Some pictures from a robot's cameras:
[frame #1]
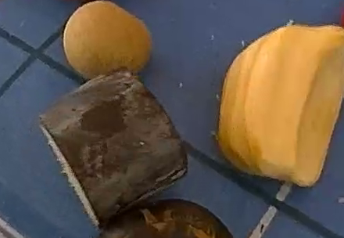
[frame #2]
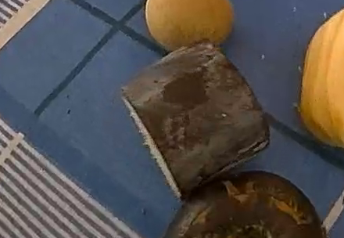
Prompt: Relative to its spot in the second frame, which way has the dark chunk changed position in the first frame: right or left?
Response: left

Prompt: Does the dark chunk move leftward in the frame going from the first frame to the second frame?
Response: no

